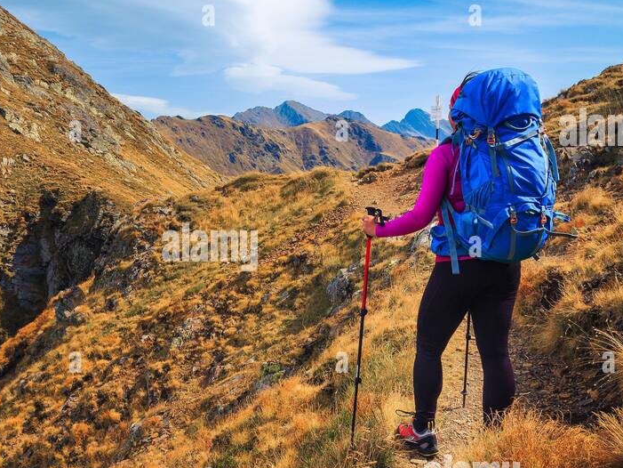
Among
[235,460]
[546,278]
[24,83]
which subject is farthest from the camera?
[24,83]

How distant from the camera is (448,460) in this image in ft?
15.8

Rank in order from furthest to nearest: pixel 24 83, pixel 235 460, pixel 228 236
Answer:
1. pixel 24 83
2. pixel 228 236
3. pixel 235 460

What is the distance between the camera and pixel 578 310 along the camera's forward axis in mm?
7310

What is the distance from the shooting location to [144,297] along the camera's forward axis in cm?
2187

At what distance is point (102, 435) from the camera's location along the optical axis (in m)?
14.6

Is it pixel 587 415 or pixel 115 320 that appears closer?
pixel 587 415

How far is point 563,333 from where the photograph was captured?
720 cm

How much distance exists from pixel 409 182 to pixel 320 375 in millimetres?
16611

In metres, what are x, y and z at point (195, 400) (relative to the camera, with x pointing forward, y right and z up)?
(12.87, -3.31, -4.74)

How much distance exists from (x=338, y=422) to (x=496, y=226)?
3682mm

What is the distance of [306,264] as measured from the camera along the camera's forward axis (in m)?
19.5

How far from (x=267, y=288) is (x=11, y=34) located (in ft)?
195

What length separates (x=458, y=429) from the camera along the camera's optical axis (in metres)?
5.97

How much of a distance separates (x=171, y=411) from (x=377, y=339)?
6764 mm

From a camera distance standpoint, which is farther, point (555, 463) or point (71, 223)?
point (71, 223)

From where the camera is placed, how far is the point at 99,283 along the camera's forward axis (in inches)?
969

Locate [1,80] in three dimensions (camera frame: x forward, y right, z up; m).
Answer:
(47.73, -33.05, 16.46)

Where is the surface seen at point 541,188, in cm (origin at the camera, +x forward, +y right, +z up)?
(425, 170, 31)

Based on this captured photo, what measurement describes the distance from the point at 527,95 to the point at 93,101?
6423cm

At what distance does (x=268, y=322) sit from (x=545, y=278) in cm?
958

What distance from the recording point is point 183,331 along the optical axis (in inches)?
694
